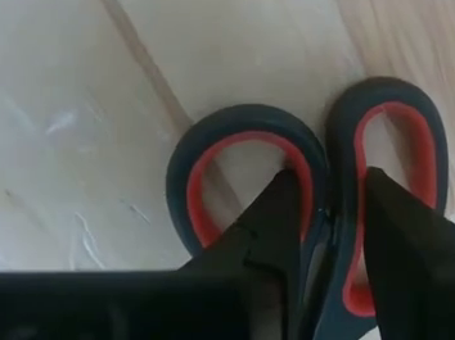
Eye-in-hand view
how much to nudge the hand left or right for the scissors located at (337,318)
0.2 centimetres right

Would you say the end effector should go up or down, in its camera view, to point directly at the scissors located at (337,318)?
down

